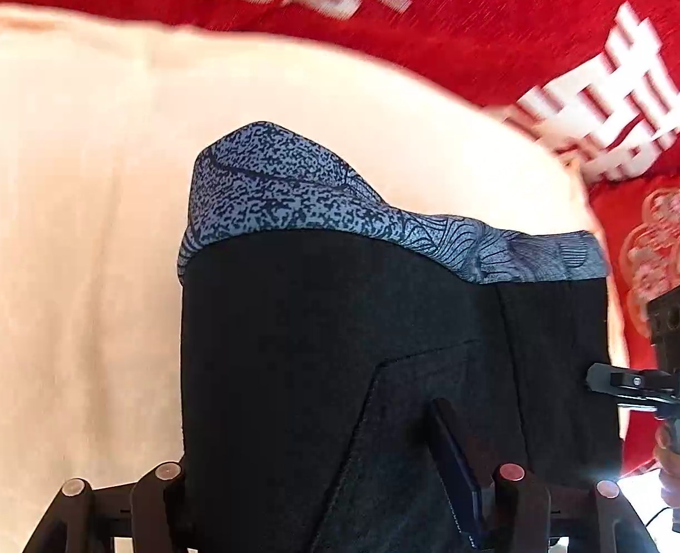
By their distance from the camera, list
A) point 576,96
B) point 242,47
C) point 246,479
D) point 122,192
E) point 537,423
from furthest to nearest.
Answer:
point 576,96, point 242,47, point 122,192, point 537,423, point 246,479

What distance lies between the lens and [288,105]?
238 millimetres

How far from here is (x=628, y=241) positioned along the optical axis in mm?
426

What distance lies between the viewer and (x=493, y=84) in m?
0.307

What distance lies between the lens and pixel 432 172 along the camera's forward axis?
285 millimetres

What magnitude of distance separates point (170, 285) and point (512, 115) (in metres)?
0.413

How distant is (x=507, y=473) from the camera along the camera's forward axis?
6.4 cm

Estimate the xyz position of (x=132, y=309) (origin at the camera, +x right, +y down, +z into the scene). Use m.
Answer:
(-0.115, 0.015, 0.164)

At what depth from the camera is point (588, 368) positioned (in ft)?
0.532

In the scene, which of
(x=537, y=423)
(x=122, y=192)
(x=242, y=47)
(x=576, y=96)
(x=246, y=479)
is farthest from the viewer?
(x=576, y=96)

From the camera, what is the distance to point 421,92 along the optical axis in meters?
0.303

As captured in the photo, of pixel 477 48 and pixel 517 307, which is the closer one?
pixel 517 307

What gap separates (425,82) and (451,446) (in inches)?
13.58

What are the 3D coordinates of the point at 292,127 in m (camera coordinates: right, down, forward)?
(-0.035, -0.111, 0.236)

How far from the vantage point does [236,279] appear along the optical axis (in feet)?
0.259

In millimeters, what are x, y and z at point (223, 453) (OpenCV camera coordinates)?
(-26, 39, 66)

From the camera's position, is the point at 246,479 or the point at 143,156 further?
the point at 143,156

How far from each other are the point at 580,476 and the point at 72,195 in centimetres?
34.9

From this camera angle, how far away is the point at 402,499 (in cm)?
8.5

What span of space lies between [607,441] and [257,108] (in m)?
0.334

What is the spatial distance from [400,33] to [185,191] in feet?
0.753

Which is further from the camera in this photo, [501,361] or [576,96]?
[576,96]

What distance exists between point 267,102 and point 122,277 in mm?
161
